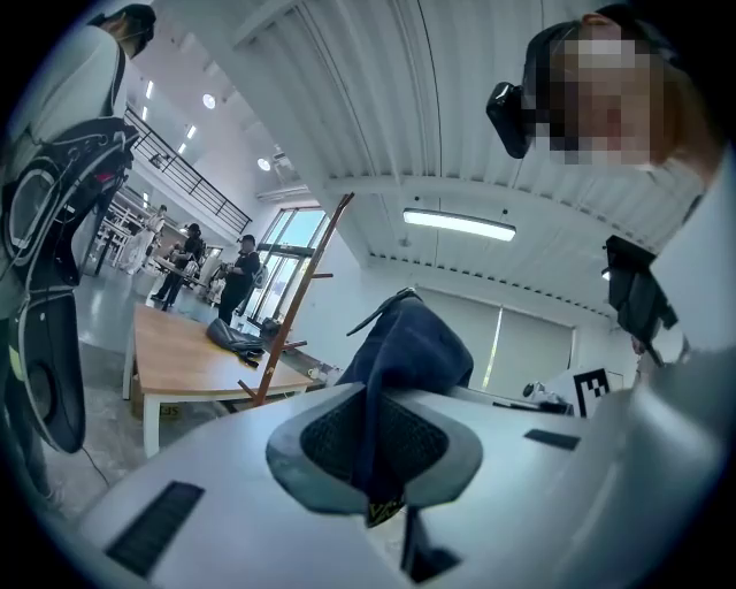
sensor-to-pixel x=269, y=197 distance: 20.1 feet
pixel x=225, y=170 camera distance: 14.9 feet
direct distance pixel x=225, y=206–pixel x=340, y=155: 21.5 feet
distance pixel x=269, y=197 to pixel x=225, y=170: 6.7 feet
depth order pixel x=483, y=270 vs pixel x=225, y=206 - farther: pixel x=225, y=206
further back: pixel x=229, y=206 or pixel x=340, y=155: pixel x=229, y=206
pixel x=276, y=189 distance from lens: 19.0 feet
